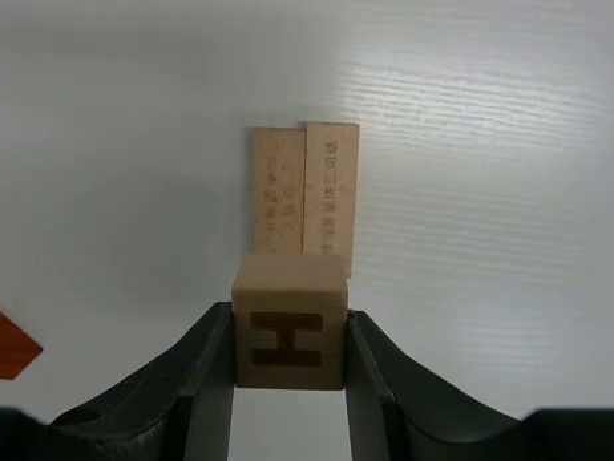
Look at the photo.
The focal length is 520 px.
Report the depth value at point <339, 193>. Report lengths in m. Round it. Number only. 0.25
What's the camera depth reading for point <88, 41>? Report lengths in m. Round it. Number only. 0.24
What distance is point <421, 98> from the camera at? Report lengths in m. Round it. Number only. 0.25
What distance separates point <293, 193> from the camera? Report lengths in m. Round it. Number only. 0.25
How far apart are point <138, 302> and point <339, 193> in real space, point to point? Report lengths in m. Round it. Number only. 0.12
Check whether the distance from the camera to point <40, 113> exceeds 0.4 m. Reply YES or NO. NO
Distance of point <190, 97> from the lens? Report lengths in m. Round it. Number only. 0.25
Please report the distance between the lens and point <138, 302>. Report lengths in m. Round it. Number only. 0.28
